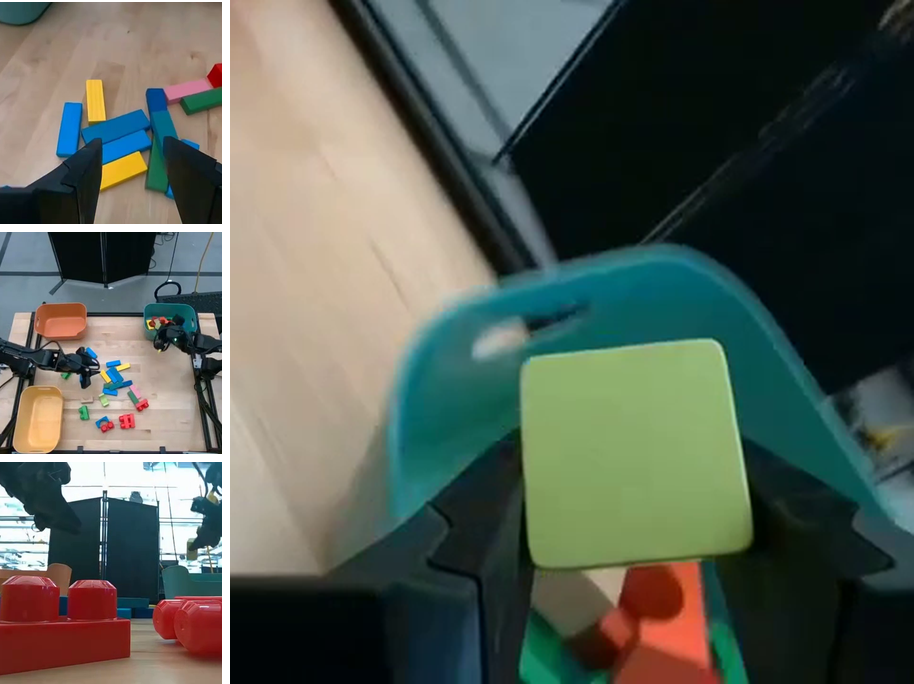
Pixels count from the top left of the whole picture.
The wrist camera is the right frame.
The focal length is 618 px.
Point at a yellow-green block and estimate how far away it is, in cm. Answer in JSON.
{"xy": [632, 453], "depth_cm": 8.4}
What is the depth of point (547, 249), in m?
1.698
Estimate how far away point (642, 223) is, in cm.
144.3
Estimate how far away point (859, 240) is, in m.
1.170
